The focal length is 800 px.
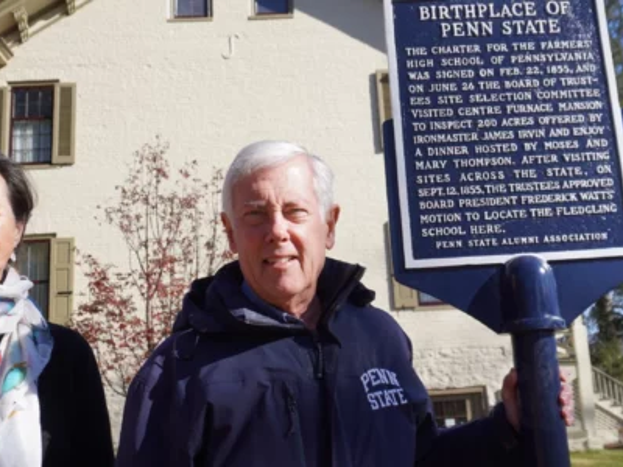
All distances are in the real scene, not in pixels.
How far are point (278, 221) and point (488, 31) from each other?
1.80 m

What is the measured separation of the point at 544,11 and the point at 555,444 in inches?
77.7

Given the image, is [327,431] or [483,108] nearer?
[327,431]

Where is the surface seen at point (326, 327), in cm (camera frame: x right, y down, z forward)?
(4, 27, 230)

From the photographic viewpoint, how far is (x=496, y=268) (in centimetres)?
328

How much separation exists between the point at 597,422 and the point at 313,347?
14023 mm

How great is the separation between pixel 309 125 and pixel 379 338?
1132 centimetres

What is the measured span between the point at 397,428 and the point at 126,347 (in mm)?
8878

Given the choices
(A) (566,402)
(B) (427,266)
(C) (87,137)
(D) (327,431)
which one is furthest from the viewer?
(C) (87,137)

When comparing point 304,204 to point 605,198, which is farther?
point 605,198

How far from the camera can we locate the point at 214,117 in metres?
13.6

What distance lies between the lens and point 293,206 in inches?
90.8

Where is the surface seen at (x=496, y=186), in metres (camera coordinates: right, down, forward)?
(0.79, -0.20, 3.42)

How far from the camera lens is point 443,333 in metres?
13.2

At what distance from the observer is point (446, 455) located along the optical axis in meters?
2.68

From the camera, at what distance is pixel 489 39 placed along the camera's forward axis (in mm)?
3577

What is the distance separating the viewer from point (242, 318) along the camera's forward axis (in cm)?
218

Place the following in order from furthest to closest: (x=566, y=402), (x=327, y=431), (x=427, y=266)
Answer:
(x=427, y=266) > (x=566, y=402) > (x=327, y=431)

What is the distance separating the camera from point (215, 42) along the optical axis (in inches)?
547

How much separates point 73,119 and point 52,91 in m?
0.72

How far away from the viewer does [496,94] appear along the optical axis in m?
3.51

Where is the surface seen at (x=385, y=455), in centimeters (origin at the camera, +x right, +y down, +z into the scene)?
(21, 62, 223)
